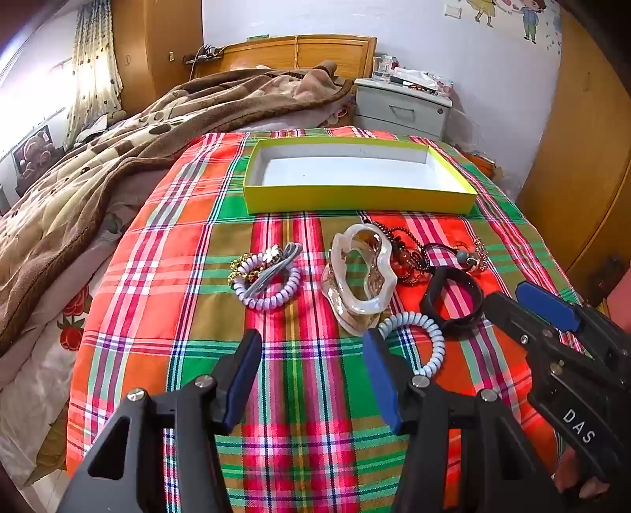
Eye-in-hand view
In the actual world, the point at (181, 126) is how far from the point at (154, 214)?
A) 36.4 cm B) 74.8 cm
A
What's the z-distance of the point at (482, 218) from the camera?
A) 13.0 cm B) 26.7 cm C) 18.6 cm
B
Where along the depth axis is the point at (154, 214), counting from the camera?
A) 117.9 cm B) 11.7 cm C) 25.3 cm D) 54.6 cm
C
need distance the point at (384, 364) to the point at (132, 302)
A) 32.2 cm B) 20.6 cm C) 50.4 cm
B
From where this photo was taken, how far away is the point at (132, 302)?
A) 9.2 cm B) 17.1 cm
B
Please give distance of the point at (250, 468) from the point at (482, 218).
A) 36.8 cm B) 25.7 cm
A
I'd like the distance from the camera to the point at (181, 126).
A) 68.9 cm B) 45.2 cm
B
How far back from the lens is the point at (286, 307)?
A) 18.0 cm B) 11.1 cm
A
